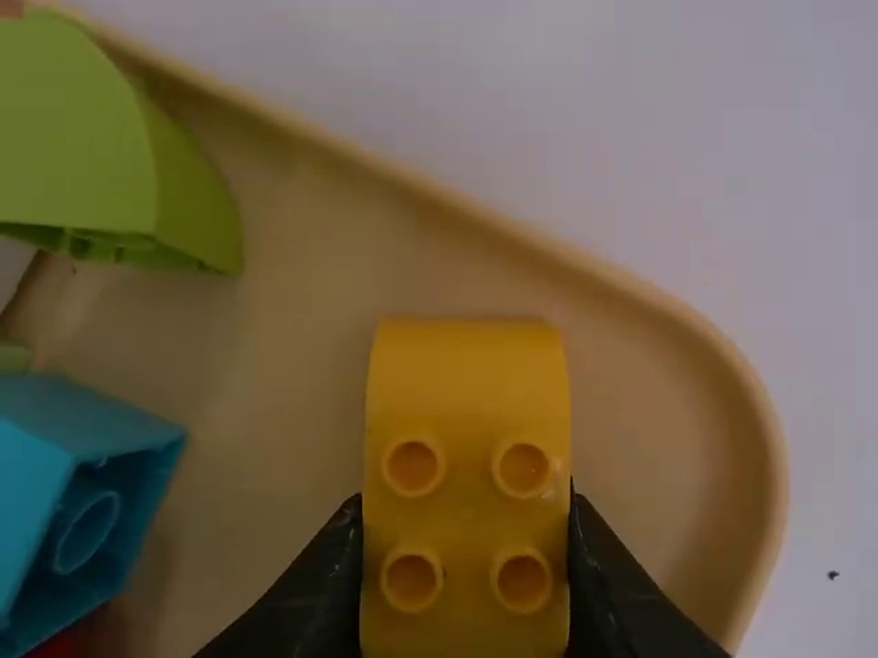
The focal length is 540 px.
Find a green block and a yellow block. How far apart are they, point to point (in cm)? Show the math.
Green block: pixel (104, 178), depth ≈ 7.5 cm
Yellow block: pixel (468, 398), depth ≈ 8.3 cm
Offset across the image ≈ 6.1 cm
Depth offset = 8.3 - 7.5 = 0.8 cm
Total distance = √(offset across the image² + depth offset²) = √(6.1² + 0.8²) = 6.2 cm
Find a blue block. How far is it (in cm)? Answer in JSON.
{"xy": [89, 459], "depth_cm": 7.7}
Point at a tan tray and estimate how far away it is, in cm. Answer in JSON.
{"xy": [254, 357], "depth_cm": 10.3}
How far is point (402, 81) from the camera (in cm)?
10.9
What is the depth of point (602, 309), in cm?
10.2
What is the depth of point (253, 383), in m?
0.103
